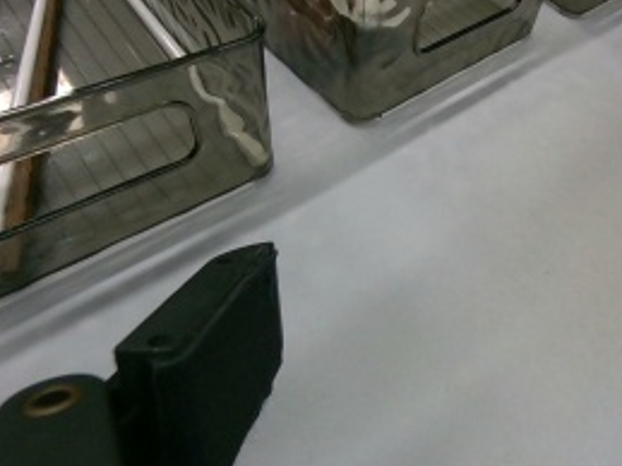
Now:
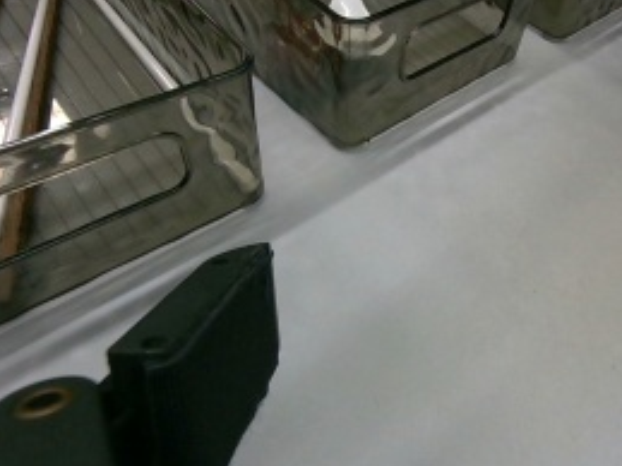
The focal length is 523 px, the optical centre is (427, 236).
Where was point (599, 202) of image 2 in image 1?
[614, 183]
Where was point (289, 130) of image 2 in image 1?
[299, 103]
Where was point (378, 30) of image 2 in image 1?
[392, 0]
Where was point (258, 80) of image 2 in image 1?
[268, 50]
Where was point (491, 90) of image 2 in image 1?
[505, 66]
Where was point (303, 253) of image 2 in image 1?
[313, 228]
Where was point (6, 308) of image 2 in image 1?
[13, 278]
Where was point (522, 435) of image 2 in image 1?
[531, 417]
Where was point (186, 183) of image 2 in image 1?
[194, 155]
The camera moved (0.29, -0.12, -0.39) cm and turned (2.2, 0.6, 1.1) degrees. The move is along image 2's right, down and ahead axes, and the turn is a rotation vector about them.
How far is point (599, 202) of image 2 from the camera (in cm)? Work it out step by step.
In image 1: (614, 183)
Lens distortion: small
Corrected for the turn = (614, 183) rotated by (-2.2, -0.6, -1.1) degrees = (606, 200)
Shift in x = 606 − 599 = 7 px, too small to triangulate
Depth ≈ 28.2 cm
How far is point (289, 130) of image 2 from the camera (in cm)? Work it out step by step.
In image 1: (299, 103)
Lens distortion: small
Corrected for the turn = (299, 103) rotated by (-2.2, -0.6, -1.1) degrees = (292, 126)
Shift in y = 126 − 130 = -4 px, too small to triangulate
Depth ≈ 27.8 cm
